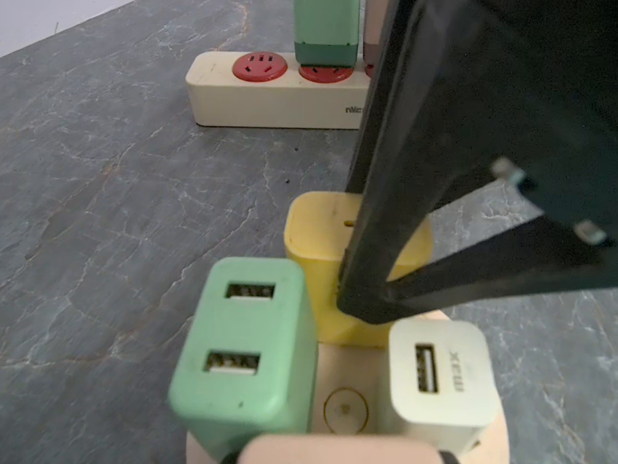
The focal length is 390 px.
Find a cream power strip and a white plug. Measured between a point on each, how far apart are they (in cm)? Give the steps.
Cream power strip: pixel (272, 99), depth ≈ 25.3 cm
White plug: pixel (440, 398), depth ≈ 7.7 cm
Gap across the image ≈ 13.6 cm
Depth gap = 25.3 - 7.7 = 17.6 cm
Total distance = √(gap across the image² + depth gap²) = √(13.6² + 17.6²) = 22.2 cm
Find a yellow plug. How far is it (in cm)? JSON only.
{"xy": [321, 216], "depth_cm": 10.8}
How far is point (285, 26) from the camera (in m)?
0.375
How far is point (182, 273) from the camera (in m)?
0.193
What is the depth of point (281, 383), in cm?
7.1
